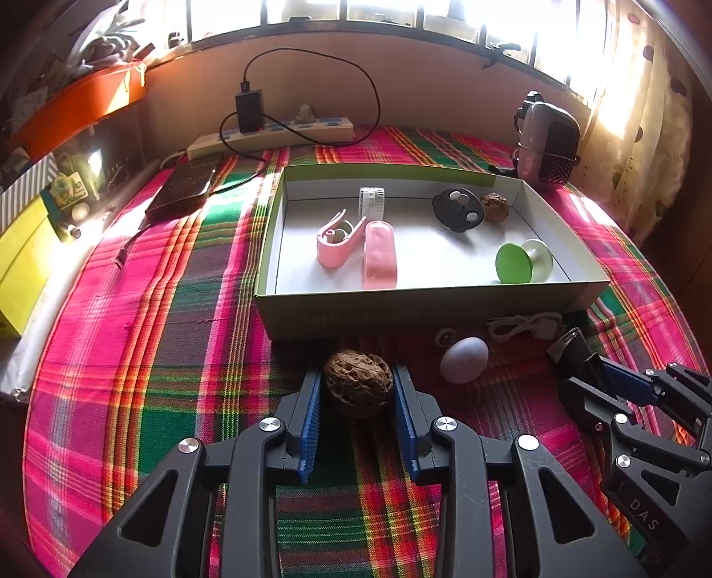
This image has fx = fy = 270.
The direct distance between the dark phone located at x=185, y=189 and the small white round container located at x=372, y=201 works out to 8 in.
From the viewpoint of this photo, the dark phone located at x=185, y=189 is 9 in away.
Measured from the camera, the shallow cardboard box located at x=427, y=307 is 5 in away.
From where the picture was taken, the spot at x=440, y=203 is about 8 in away.
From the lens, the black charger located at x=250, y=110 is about 12 in away.
